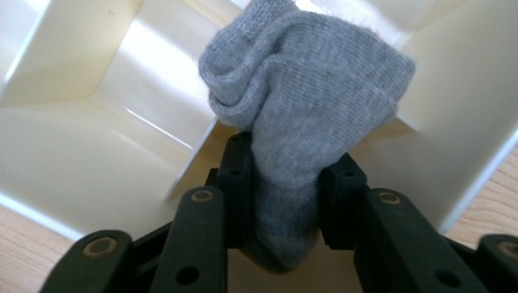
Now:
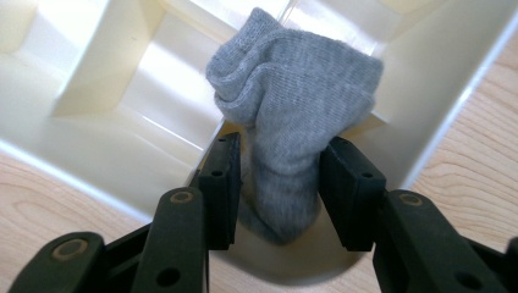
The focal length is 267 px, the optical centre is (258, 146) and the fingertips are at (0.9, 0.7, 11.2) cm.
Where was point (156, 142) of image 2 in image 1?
[140, 139]
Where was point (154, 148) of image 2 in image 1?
[136, 147]
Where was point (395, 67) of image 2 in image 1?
[424, 62]
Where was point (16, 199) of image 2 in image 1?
out of view
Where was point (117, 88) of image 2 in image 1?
[92, 72]
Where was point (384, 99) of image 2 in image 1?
[411, 103]
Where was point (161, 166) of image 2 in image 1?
[143, 172]
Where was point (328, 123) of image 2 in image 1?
[349, 134]
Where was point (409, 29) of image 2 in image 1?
[444, 16]
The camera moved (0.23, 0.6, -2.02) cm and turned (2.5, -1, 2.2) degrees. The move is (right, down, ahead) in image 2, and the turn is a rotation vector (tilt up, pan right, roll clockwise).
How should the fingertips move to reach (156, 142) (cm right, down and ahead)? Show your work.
In image 1: (140, 139)
Lens distortion: small
Corrected for the turn = (140, 139) rotated by (-2.5, 1, -2.2) degrees = (146, 155)
Disparity in y = 155 − 142 = 13 px
Pixels from centre = 155 − 146 = 9 px
Depth = (focal length × move down − pixels from centre × move ahead) / disparity = (267 × 0.6 − 9 × (-2.02)) / 13 = (160.2 − (-18.18)) / 13 = 178.38 / 13 = 13.7 cm
Right of the camera = (x − centre x) × depth / focal length = (156 − 258) × 13.7 / 267 = -5.2 cm
Down from the camera = (y − centre y) × depth / focal length = (142 − 146) × 13.7 / 267 = -0.2 cm
Offset = (right, down, depth) − fingertips = (-5.2, -0.2, 13.7) − (0.9, 0.7, 11.2) = (-6.1, -0.9, 2.5) cm
Would closing now pinch that exact spot? no
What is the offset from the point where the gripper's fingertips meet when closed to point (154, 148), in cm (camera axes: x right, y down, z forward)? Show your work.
In image 1: (136, 147)
Lens distortion: small
Corrected for the turn = (136, 147) rotated by (-2.5, 1, -2.2) degrees = (142, 163)
Disparity in y = 163 − 148 = 15 px
Pixels from centre = 163 − 146 = 17 px
Depth = (focal length × move down − pixels from centre × move ahead) / disparity = (267 × 0.6 − 17 × (-2.02)) / 15 = (160.2 − (-34.34)) / 15 = 194.54 / 15 = 13.0 cm
Right of the camera = (x − centre x) × depth / focal length = (154 − 258) × 13.0 / 267 = -5.1 cm
Down from the camera = (y − centre y) × depth / focal length = (148 − 146) × 13.0 / 267 = 0.1 cm
Offset = (right, down, depth) − fingertips = (-5.1, 0.1, 13.0) − (0.9, 0.7, 11.2) = (-6.0, -0.6, 1.8) cm
Would closing now pinch that exact spot? no
